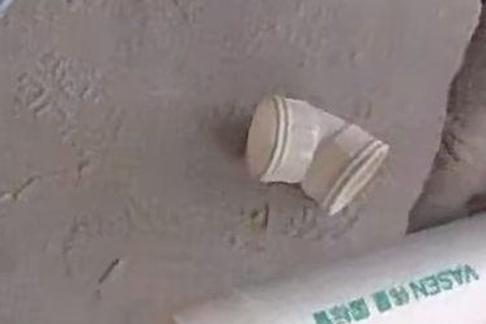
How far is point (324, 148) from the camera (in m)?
0.51
